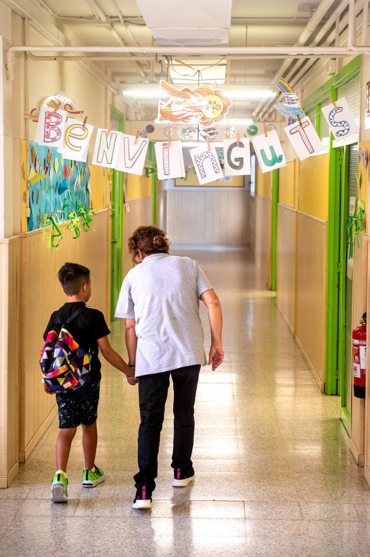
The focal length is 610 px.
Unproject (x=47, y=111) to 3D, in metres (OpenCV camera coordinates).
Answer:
(-0.84, -1.03, 3.74)

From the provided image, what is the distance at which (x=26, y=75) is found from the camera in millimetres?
3838

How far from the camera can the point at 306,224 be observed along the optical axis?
638 centimetres

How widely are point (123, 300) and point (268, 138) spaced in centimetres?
148

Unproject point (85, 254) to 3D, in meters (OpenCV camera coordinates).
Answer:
(-0.96, -0.23, 5.84)

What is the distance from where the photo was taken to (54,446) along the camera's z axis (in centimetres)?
411

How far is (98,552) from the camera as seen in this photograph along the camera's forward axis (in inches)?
113

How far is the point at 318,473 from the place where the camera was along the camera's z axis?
3.74m

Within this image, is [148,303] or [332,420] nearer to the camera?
[148,303]

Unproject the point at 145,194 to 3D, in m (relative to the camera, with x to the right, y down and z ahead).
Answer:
(-0.77, -1.61, 11.67)

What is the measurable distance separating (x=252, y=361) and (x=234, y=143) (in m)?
2.87

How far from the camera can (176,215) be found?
18422 mm

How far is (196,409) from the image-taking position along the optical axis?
15.9 ft

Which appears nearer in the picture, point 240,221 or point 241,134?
point 241,134

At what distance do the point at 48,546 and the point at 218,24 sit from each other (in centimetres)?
288

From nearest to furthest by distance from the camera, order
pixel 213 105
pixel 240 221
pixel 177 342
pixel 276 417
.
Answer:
pixel 177 342
pixel 213 105
pixel 276 417
pixel 240 221

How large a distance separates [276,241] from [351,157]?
19.5ft

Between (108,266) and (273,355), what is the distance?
240cm

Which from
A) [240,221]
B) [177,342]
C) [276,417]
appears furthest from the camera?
[240,221]

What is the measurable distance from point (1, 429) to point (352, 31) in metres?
3.07

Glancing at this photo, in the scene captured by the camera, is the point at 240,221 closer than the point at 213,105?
No

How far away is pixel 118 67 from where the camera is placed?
7391 mm

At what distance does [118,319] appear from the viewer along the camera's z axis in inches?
337
